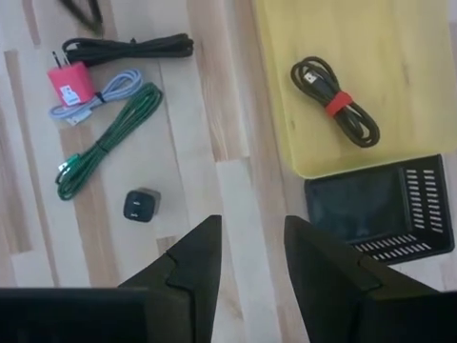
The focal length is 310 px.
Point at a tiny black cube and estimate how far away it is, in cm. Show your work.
Location: (141, 206)
Edge pixels: (125, 201), (158, 208)
Span in pixels = √((158 - 125)² + (208 - 201)²) = 34 px
Actual span ≈ 3.6 cm
Distance from the camera = focal length · actual span / span in pixels = 310 · 3.6 / 34 = 32.8 cm
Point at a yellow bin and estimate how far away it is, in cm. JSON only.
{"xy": [395, 57], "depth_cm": 38.0}
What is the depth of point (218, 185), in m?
0.379
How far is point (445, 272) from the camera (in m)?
0.398
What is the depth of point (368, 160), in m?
0.383
